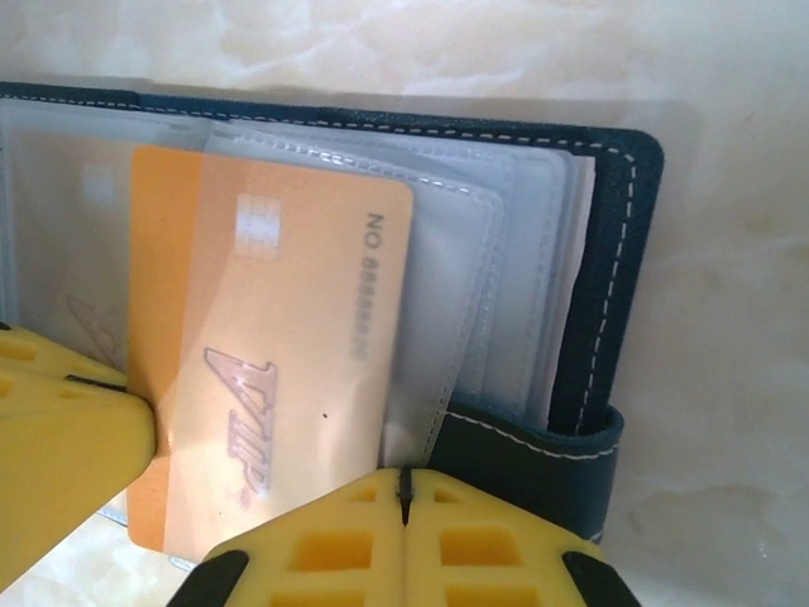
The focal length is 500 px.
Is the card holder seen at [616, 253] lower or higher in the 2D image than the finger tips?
Higher
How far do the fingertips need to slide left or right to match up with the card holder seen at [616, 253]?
Right by 0.032 meters
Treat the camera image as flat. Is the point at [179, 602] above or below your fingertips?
Below
